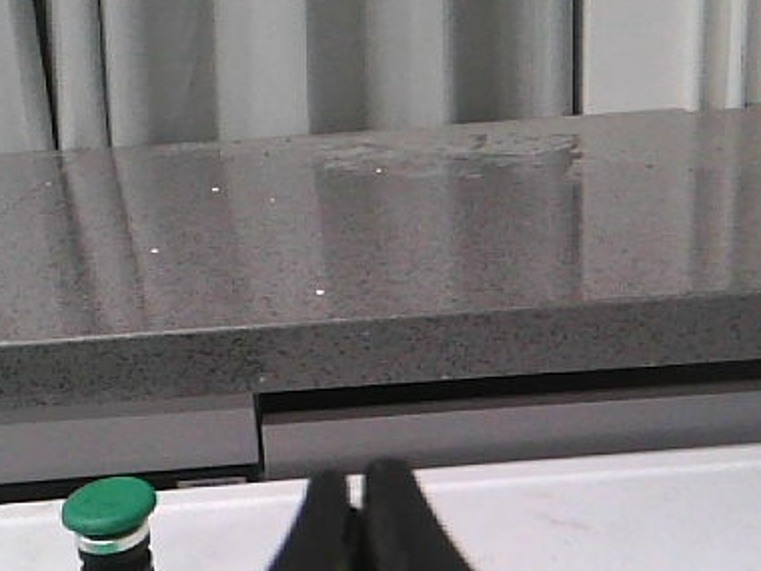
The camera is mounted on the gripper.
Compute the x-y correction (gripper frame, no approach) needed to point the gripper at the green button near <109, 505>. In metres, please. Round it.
Left 0.10 m, down 0.16 m
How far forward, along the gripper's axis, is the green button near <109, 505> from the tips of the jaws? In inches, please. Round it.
10 in
